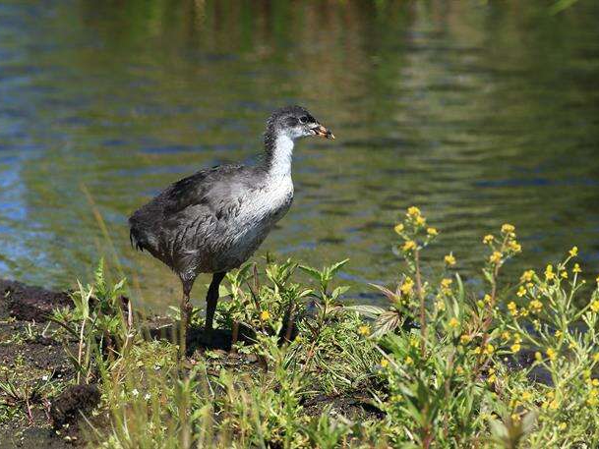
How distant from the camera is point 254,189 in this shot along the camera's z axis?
14.8 meters

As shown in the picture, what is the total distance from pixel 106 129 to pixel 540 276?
12.1 metres

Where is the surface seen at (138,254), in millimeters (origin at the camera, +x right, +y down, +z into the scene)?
(-1549, 293, 22799)

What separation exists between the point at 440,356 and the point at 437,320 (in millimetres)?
474

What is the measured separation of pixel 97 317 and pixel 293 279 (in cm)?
714

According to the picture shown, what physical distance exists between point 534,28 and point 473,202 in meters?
21.0

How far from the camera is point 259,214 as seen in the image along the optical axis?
48.4ft

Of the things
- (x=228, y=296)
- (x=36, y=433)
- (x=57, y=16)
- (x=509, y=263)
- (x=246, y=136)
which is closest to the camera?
(x=36, y=433)

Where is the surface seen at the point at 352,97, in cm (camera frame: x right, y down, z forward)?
(79, -189, 3531)

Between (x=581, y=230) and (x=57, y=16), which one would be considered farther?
(x=57, y=16)

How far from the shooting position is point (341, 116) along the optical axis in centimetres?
3303

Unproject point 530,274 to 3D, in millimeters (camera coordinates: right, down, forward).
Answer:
(1036, 225, 10639)

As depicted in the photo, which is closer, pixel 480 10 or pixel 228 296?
pixel 228 296

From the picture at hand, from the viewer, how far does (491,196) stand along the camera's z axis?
25.8 meters

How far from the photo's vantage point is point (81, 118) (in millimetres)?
33379

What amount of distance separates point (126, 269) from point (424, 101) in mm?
13754

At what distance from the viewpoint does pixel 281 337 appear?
14.6 metres

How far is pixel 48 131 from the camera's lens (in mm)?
32099

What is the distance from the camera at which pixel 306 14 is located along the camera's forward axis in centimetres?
4859

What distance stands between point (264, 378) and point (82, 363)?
1.17 metres

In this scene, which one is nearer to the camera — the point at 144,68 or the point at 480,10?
the point at 144,68

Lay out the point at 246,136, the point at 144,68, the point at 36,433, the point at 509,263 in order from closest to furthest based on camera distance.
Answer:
the point at 36,433
the point at 509,263
the point at 246,136
the point at 144,68

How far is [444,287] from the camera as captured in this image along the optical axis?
410 inches
